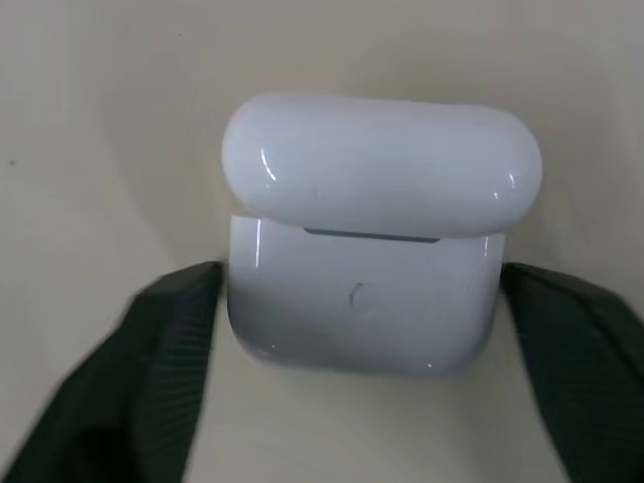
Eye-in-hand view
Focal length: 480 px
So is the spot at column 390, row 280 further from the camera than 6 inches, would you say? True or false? false
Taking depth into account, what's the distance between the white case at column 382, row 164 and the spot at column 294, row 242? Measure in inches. Best guess: 1 inch.
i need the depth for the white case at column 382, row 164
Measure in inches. That's 3 inches.
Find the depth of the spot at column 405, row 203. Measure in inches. The spot at column 405, row 203 sits about 3 inches away.
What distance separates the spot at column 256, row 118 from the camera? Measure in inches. Around 3 inches.
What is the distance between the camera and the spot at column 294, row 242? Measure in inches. It's roughly 3 inches from the lens.
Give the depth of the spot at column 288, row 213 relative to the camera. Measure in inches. 3 inches or so.
